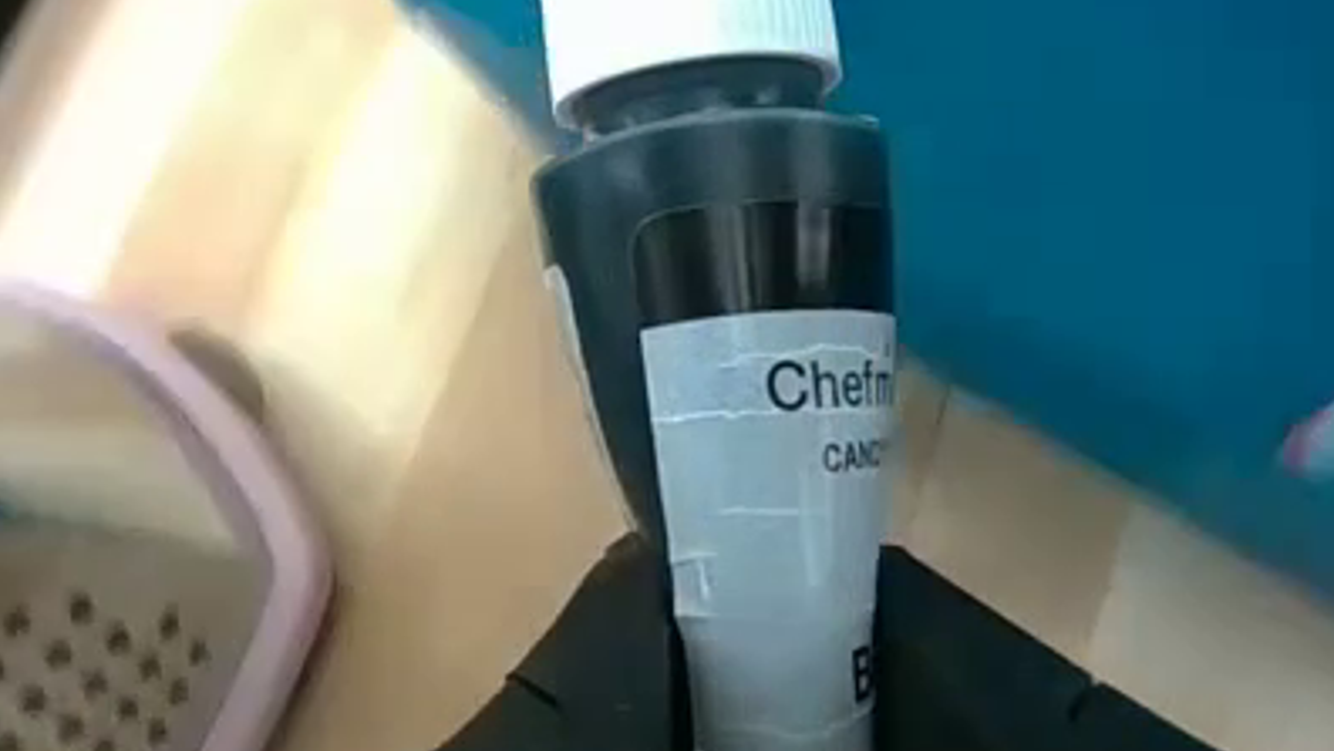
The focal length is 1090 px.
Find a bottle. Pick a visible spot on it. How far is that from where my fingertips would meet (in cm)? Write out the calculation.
Where the fingertips would meet: pixel (774, 584), depth ≈ 11.0 cm
Bottle: pixel (712, 200), depth ≈ 8.6 cm
Forward = object depth - fingertip depth = 8.6 - 11.0 = -2.4 cm
Right of the fingertips ≈ -0.7 cm
Down from the fingertips ≈ -3.4 cm
Straight-line distance = √(forward² + right² + down²) = √((-2.4)² + (-0.7)² + (-3.4)²) = 4.2 cm
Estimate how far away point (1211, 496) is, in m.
0.178
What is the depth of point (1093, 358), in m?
0.203
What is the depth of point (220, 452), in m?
0.206
